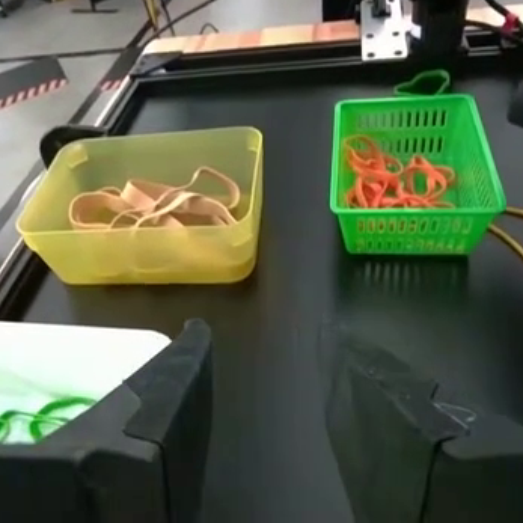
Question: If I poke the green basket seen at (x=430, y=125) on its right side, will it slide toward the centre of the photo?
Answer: yes

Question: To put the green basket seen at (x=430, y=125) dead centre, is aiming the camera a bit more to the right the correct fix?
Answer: yes

